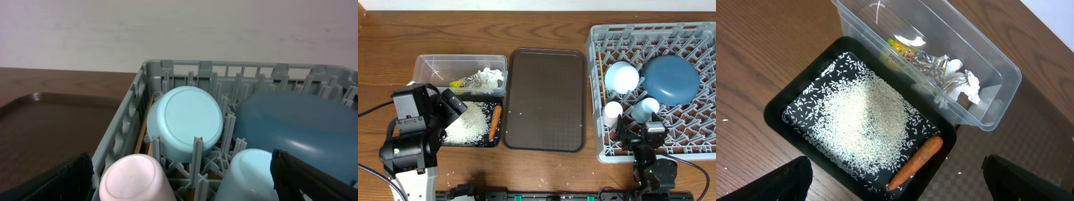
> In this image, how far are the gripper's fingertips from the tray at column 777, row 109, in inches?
10.4 inches
